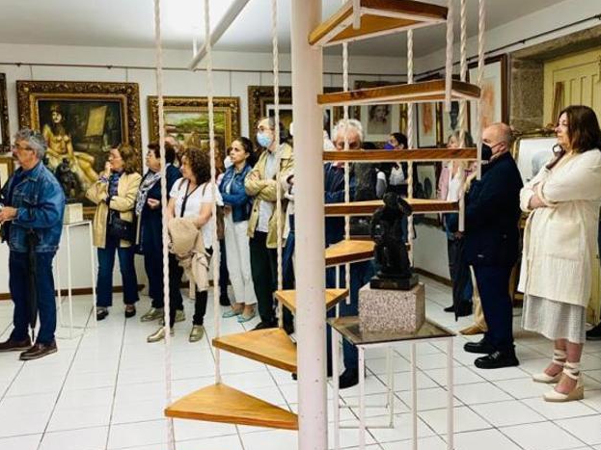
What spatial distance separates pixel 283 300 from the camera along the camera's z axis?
88.8 inches

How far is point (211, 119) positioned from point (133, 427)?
168 centimetres

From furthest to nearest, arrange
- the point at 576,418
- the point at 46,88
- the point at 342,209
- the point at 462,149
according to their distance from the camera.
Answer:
the point at 46,88, the point at 576,418, the point at 342,209, the point at 462,149

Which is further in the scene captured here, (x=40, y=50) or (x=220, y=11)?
(x=40, y=50)

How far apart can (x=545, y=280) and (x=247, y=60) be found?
4390mm

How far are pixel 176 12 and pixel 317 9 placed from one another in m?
3.01

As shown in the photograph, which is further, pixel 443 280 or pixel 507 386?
pixel 443 280

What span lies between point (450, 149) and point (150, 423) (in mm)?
2134

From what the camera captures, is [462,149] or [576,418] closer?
[462,149]

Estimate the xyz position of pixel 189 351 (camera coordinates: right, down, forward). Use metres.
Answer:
(-0.77, 0.88, 4.24)

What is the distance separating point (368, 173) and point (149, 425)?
176 cm

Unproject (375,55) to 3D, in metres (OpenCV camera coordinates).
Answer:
(0.86, -1.93, 6.75)

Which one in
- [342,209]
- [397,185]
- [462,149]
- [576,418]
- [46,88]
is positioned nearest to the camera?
[462,149]

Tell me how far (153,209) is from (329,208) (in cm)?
297

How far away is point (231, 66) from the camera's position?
6440mm

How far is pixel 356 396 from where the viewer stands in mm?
3257

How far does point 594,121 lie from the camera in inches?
117

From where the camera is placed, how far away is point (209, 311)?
5.43m

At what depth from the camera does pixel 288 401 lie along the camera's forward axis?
3.24 m

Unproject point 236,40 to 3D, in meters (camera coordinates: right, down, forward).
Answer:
(-0.62, -1.79, 5.85)

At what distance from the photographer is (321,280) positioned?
6.49 feet

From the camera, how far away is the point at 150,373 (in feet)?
12.5

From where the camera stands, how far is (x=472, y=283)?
4927mm
